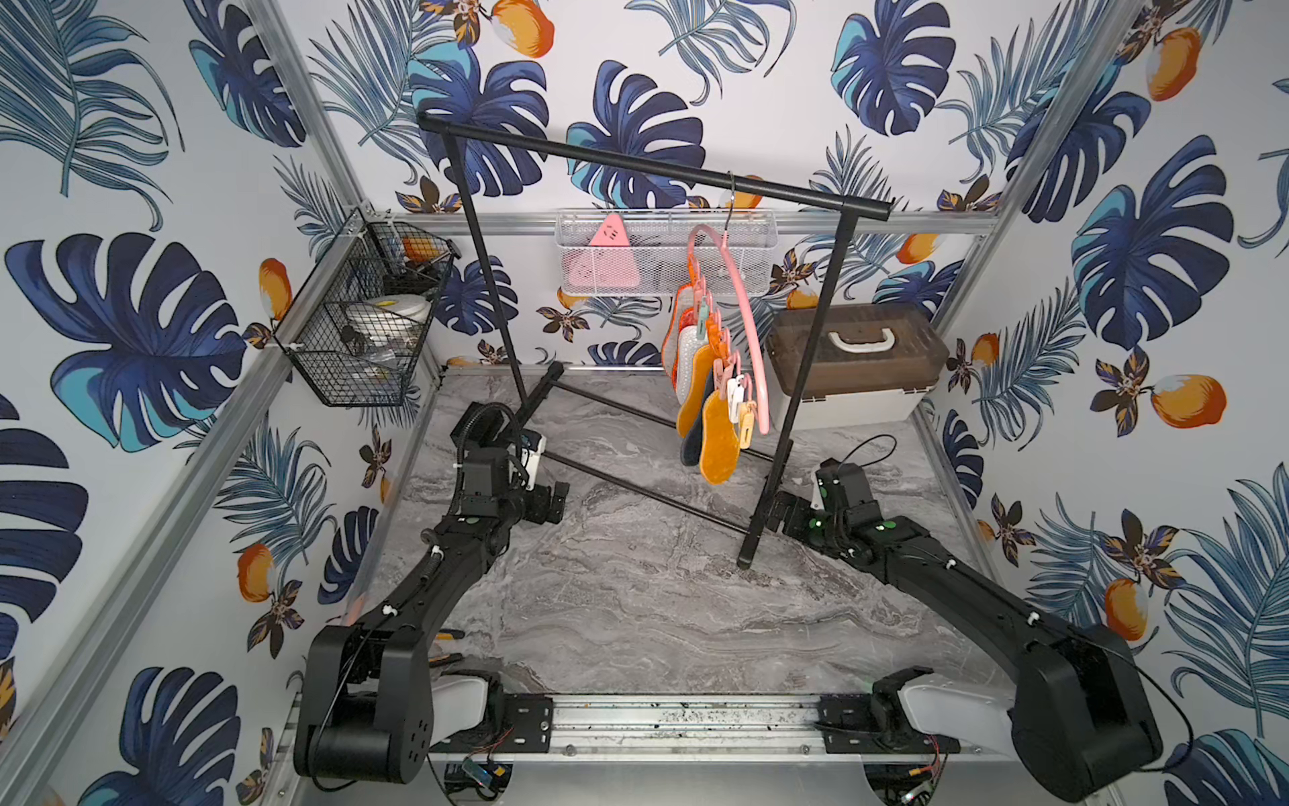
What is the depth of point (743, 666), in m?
0.818
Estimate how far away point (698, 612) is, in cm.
87.6
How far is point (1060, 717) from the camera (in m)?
0.411
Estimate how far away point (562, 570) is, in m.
0.921
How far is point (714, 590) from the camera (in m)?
0.899
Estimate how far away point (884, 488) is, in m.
1.032
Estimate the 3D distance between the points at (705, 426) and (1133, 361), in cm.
59.6
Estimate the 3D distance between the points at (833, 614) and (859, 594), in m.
0.063
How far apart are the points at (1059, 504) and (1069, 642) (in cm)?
48.5
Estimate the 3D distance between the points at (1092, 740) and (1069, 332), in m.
0.650
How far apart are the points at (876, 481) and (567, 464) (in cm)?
64.7
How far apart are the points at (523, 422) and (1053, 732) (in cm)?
98.4
